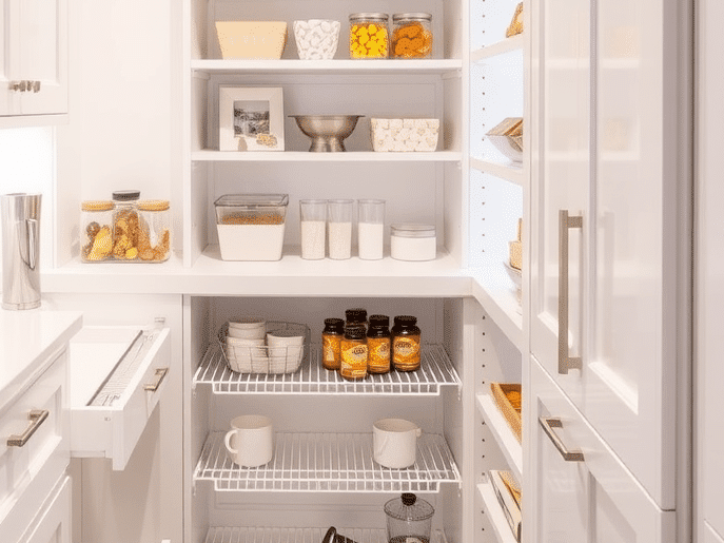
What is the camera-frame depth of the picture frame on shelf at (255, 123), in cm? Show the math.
Opposite edges: (219, 119), (283, 119)
Physical span across the line of sight ≈ 18.2 cm
Apparent span = 283 - 219 = 64 px
Focal length ≈ 940 px
Distance = focal length × physical span / apparent span = 940 × 18.2 / 64 = 267.3 cm
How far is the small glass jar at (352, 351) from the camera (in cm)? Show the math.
Opposite edges: (355, 323), (353, 379)
Physical span across the line of sight ≈ 14.8 cm
Apparent span = √((355 - 353)² + (379 - 323)²) = 56 px
Distance = focal length × physical span / apparent span = 940 × 14.8 / 56 = 248.4 cm
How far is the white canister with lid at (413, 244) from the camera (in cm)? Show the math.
Opposite edges: (390, 242), (436, 242)
Physical span across the line of sight ≈ 12.5 cm
Apparent span = 436 - 390 = 46 px
Distance = focal length × physical span / apparent span = 940 × 12.5 / 46 = 255.4 cm
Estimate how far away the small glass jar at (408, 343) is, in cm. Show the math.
Opposite edges: (406, 315), (406, 371)
Physical span across the line of sight ≈ 15.2 cm
Apparent span = 371 - 315 = 56 px
Distance = focal length × physical span / apparent span = 940 × 15.2 / 56 = 255.1 cm
